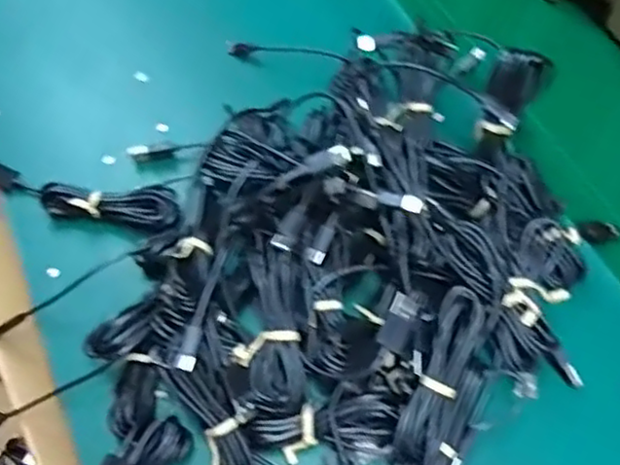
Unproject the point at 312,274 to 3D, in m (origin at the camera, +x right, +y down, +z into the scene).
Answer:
(0.001, 0.024, 0.388)

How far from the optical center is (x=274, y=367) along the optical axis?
1.213 feet

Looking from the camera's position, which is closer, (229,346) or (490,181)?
(229,346)

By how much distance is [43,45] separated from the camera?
1.789 feet

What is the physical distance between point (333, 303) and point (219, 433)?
96mm

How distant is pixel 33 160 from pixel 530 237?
0.343m

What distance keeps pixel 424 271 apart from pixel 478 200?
0.079m

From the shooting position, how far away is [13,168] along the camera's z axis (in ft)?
1.527

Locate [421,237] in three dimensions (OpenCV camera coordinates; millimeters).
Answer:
(64, 3, 388)

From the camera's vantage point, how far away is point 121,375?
38.6 centimetres

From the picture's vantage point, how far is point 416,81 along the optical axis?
0.483 metres

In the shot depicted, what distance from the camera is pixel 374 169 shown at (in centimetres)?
40.1

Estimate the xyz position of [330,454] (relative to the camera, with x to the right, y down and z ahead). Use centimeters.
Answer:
(1.1, 12.3, 37.6)

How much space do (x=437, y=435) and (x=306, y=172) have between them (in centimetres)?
15.3

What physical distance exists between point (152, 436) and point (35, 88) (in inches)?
12.02

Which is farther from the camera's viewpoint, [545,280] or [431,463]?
[545,280]

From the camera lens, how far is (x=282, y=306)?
0.371m

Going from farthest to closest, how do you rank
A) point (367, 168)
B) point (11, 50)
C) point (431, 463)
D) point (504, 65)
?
point (11, 50), point (504, 65), point (367, 168), point (431, 463)

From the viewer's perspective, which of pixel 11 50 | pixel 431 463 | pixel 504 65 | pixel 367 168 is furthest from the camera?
pixel 11 50

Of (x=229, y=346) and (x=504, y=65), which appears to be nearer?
(x=229, y=346)

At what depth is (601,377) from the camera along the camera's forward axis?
1.435 feet

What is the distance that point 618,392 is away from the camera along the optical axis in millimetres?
431

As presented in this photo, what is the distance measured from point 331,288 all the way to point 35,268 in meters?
0.196
